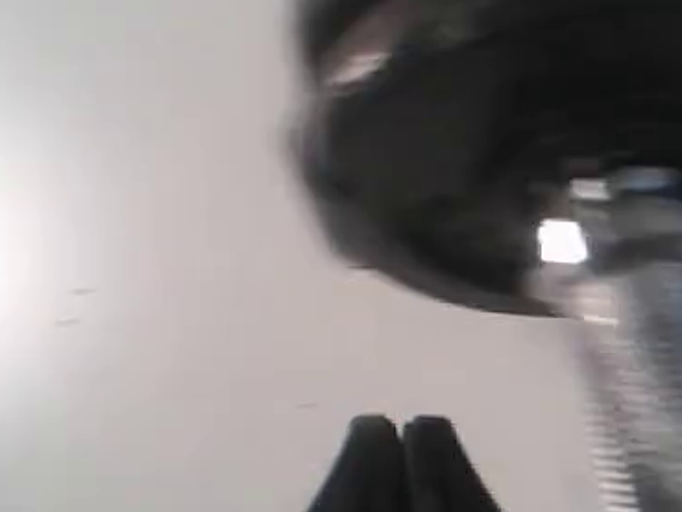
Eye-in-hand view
The spot at 276,30 further away than the spot at 435,252?
[1] Yes [2] No

[1] Yes

How far is the spot at 39,254 from where the picture was taken?
[1] 364 millimetres [2] 182 millimetres [3] 257 millimetres

[3] 257 millimetres

Need the closer of the spot at 658,124 and the spot at 551,438 to the camera.
[1] the spot at 658,124 [2] the spot at 551,438

[1] the spot at 658,124

How far back from the lens is the spot at 608,50?
[1] 1188 millimetres [2] 113 millimetres [3] 247 millimetres [4] 542 millimetres

[2] 113 millimetres

what depth is the spot at 82,37 at
[1] 443 millimetres [2] 274 millimetres [3] 105 millimetres [4] 169 millimetres

[2] 274 millimetres

Could you tell me how far apart the spot at 551,438 and the spot at 608,50 really are?
[1] 138 millimetres [2] 55 millimetres [3] 87 millimetres [4] 218 millimetres

[3] 87 millimetres

